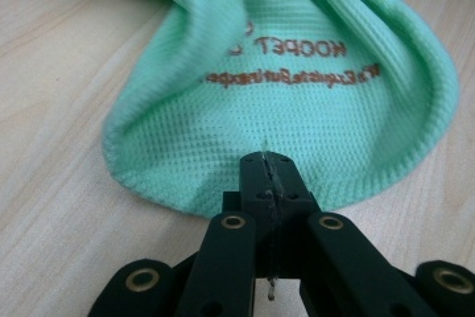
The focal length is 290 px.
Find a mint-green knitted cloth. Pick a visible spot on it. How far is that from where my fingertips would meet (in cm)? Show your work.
Where the fingertips would meet: pixel (263, 177), depth ≈ 11.4 cm
Mint-green knitted cloth: pixel (313, 81), depth ≈ 11.4 cm
Forward = object depth - fingertip depth = 11.4 - 11.4 = 0.0 cm
Right of the fingertips ≈ 2.0 cm
Down from the fingertips ≈ -3.8 cm
Distance = sqrt(forward^2 + right^2 + down^2) = sqrt(0.0^2 + 2.0^2 + (-3.8)^2) = 4.3 cm
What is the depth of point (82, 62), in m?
0.123
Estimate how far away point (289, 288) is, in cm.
9.1
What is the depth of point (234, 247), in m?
0.062
